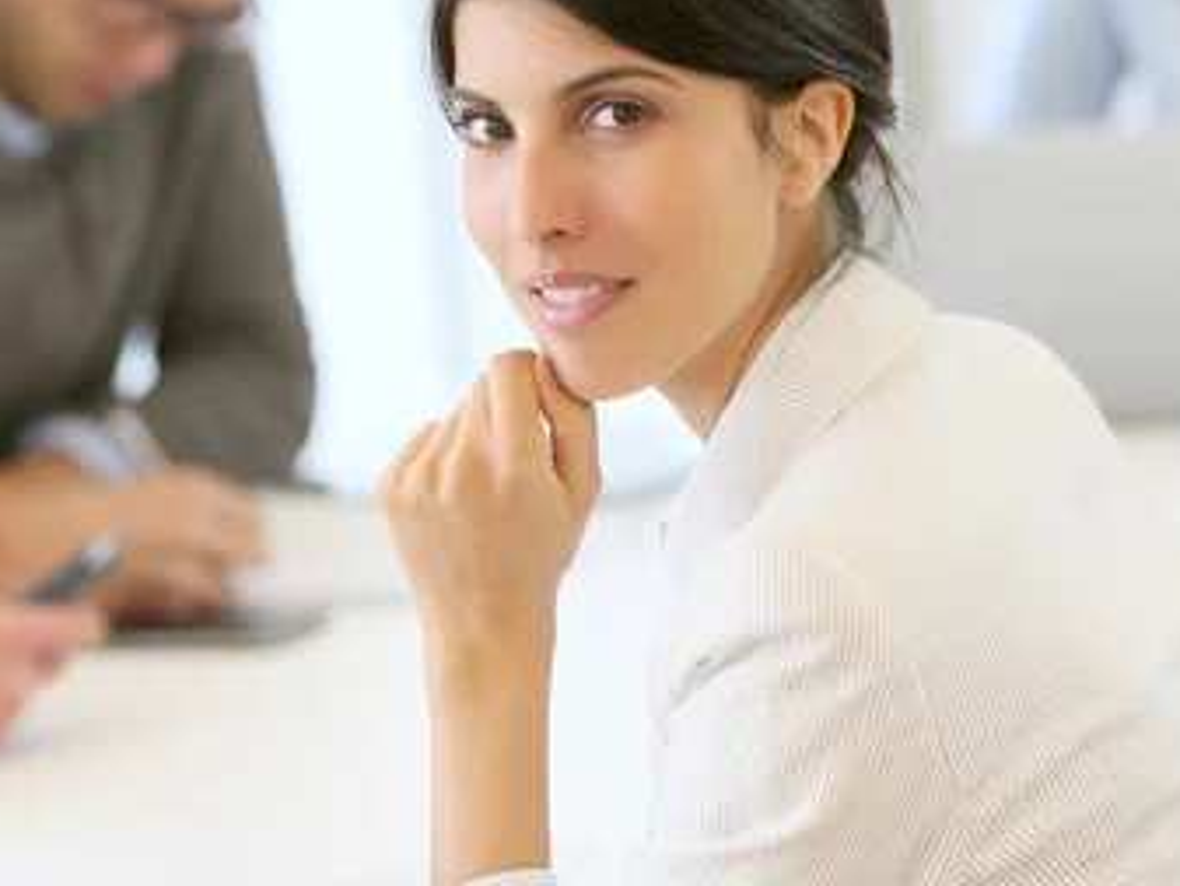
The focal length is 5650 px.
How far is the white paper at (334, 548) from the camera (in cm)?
427.1
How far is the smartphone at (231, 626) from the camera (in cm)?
405.4
